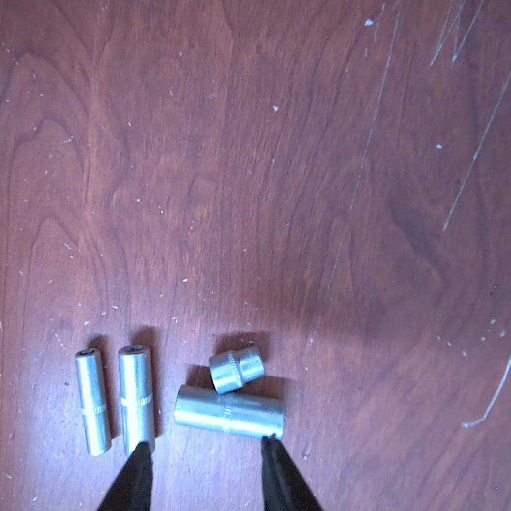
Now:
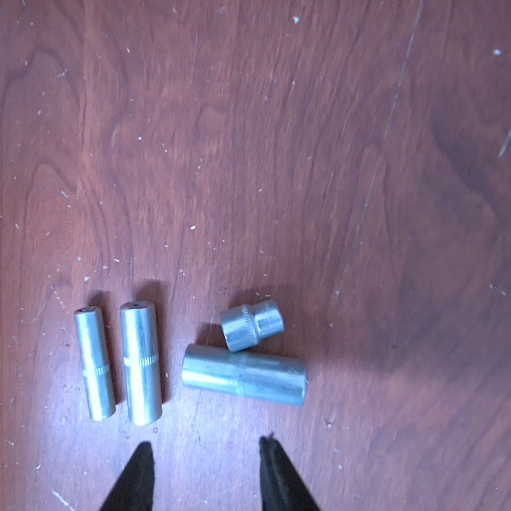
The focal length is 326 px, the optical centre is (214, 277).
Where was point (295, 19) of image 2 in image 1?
[275, 108]
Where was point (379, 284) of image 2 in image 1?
[347, 334]
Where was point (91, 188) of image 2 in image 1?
[92, 242]
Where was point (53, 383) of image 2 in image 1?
[52, 419]
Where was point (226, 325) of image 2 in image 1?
[214, 369]
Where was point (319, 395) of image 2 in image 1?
[296, 430]
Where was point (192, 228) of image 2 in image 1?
[185, 280]
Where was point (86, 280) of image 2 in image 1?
[86, 324]
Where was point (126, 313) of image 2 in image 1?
[124, 358]
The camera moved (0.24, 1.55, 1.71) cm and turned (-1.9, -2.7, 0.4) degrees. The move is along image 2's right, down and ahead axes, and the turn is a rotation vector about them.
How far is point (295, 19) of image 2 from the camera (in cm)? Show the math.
Match in image 1: (275, 108)
Lens distortion: small, but non-square pixels can throw off triangulation
Depth: about 11.8 cm
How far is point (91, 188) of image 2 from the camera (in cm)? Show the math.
Match in image 1: (92, 242)
Lens distortion: small, but non-square pixels can throw off triangulation
Depth: about 14.3 cm
